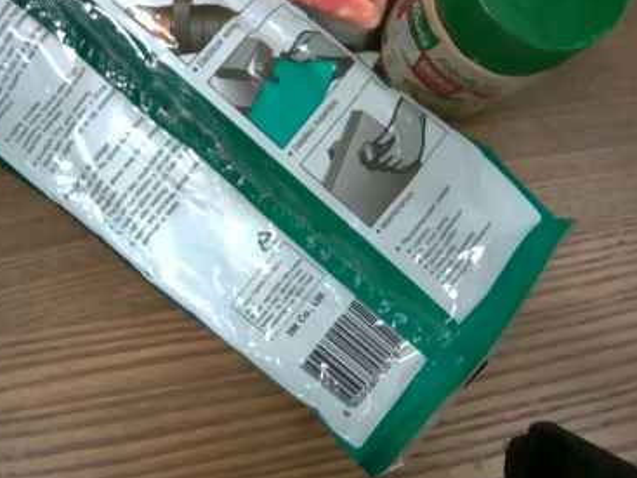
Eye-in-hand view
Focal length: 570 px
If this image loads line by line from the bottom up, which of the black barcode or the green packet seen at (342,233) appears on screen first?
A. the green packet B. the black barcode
B

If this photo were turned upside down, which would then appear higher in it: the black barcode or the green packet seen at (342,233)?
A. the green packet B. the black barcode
B

